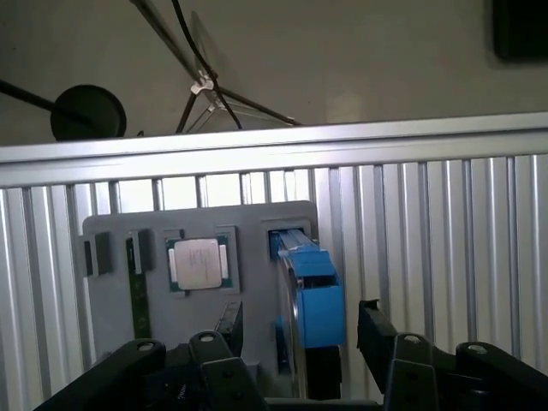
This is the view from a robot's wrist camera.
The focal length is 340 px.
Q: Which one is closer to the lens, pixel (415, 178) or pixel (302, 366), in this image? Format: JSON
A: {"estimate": "pixel (302, 366)"}
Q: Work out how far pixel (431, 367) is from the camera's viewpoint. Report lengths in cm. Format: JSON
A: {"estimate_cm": 8.1}
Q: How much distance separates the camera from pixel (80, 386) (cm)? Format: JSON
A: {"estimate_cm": 7.8}
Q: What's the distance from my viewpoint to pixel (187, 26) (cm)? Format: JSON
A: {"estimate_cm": 109.7}
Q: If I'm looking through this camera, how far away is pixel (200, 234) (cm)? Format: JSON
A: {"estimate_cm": 29.2}
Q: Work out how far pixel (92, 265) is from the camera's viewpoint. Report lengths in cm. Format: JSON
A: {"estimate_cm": 27.3}
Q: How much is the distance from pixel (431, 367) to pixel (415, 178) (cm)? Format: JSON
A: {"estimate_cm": 24.6}
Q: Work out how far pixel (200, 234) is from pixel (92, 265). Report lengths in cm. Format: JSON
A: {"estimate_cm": 9.0}
